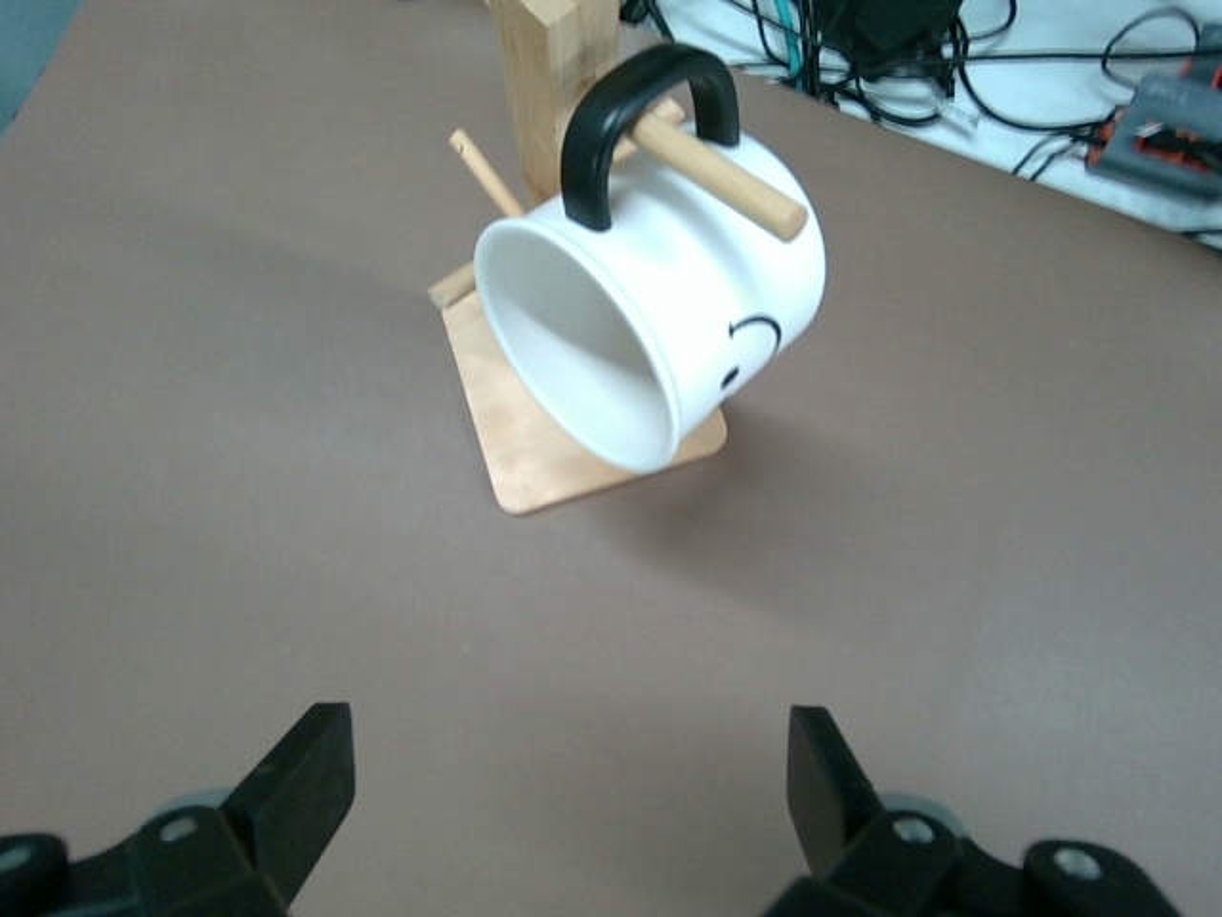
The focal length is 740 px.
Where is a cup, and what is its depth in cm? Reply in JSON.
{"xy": [634, 323], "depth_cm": 20.6}
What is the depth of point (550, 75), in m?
0.195
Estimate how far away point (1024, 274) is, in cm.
53.1
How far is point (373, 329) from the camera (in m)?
0.515
